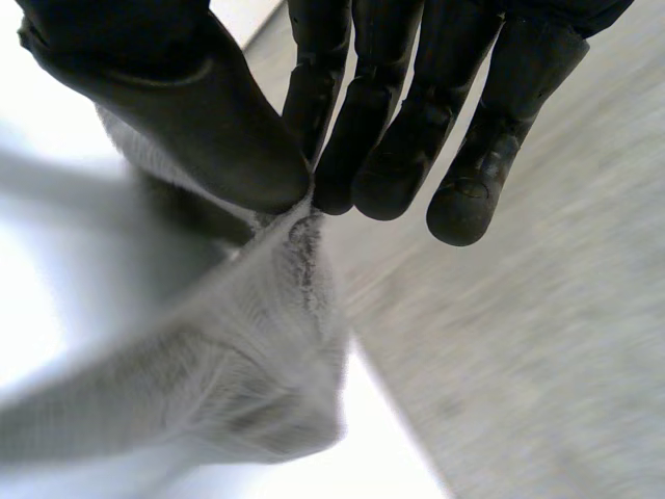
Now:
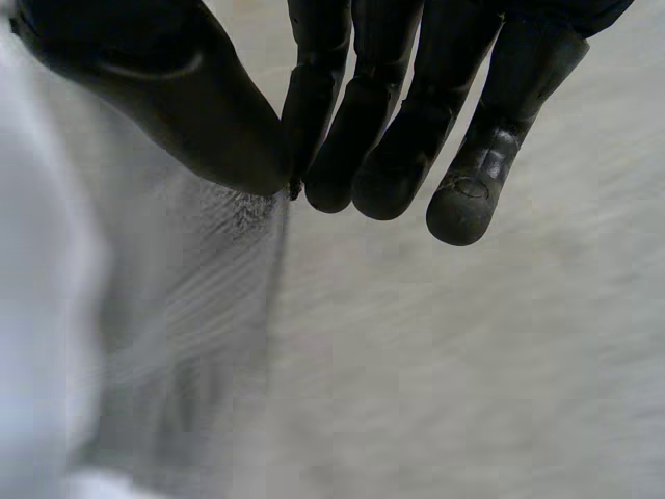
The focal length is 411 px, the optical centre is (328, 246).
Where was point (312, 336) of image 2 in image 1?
[557, 364]
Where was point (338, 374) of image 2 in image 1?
[599, 407]
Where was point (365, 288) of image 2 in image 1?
[615, 306]
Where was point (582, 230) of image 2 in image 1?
out of view
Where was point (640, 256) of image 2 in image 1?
out of view
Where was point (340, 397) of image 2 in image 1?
[608, 434]
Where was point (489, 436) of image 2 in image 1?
out of view
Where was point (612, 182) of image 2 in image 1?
out of view
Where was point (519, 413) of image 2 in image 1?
out of view
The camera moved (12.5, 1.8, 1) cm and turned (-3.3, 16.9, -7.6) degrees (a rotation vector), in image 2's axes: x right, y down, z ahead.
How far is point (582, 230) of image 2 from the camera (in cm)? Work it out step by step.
Same point in image 1: out of view, so can't triangulate
Depth ≈ 49.8 cm
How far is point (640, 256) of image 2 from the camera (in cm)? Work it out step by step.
Same point in image 1: out of view, so can't triangulate
Depth ≈ 48.1 cm
